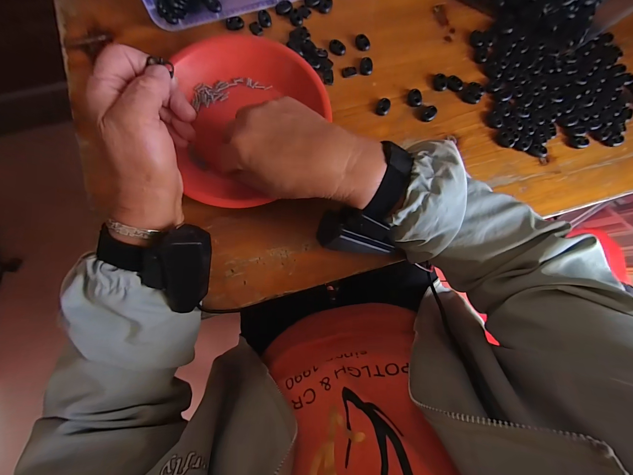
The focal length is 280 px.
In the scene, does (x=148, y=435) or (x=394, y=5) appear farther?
(x=394, y=5)

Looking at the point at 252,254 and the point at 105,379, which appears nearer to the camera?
the point at 105,379

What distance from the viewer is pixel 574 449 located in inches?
4.83

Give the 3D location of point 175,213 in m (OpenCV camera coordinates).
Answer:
(-0.120, -0.020, 0.234)

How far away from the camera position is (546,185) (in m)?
0.34

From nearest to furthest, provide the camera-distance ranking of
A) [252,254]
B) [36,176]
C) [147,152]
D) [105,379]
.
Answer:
[147,152] → [105,379] → [252,254] → [36,176]

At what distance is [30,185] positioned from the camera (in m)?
1.18

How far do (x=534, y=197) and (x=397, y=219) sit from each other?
0.739 feet

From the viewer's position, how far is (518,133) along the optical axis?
338 millimetres

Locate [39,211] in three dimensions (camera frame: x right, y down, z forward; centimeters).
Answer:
(-120.4, -11.2, 119.8)

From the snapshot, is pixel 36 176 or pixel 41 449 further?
pixel 36 176

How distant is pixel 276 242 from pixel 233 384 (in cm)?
18.0

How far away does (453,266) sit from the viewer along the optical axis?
0.854 feet

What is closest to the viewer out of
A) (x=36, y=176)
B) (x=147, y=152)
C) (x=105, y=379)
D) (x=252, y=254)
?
(x=147, y=152)

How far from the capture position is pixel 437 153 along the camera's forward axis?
0.765 ft

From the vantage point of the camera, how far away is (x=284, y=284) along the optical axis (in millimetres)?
301

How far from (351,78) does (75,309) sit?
0.36m

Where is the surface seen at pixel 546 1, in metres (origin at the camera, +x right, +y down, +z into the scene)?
(0.291, -0.298, 0.349)

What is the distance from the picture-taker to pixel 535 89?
1.140 ft

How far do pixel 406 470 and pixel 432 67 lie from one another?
1.342ft

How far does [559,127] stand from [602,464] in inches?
14.77

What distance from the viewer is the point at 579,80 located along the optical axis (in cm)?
35.6

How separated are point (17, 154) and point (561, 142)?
177.8 cm
